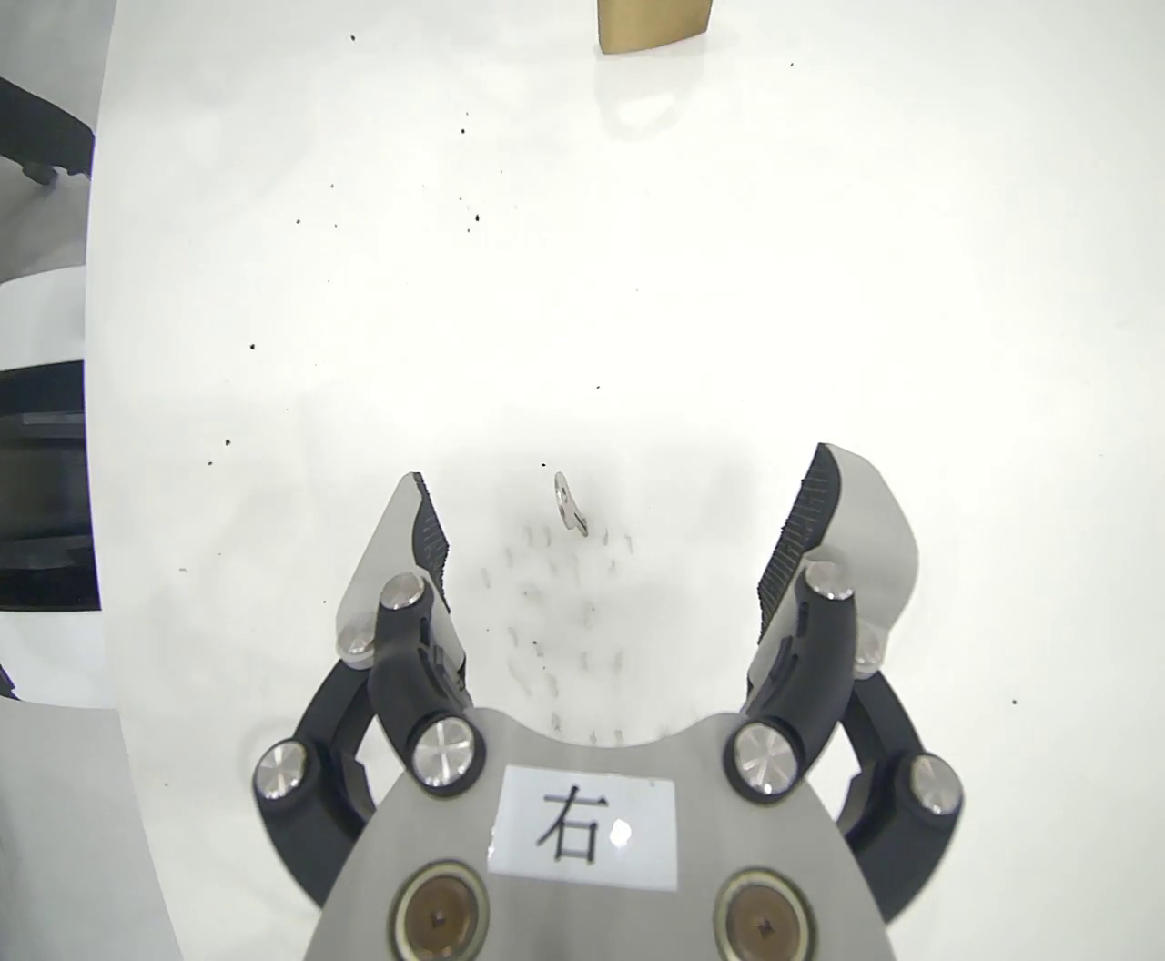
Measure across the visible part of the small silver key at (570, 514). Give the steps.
Real span ≈ 2.2 cm
Endpoints: (554, 480), (581, 535)
Span in the image = √((581 - 554)² + (535 - 480)²) = 61 px
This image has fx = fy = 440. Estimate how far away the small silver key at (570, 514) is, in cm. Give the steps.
Distance = focal length × real span / span in the image = 440 × 2.2 / 61 = 15.9 cm
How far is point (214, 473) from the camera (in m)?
0.169
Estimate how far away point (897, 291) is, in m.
0.155
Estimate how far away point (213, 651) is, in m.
0.168
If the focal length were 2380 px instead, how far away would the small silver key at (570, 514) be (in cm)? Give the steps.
Distance = focal length × real span / span in the image = 2380 × 2.2 / 61 = 85.8 cm
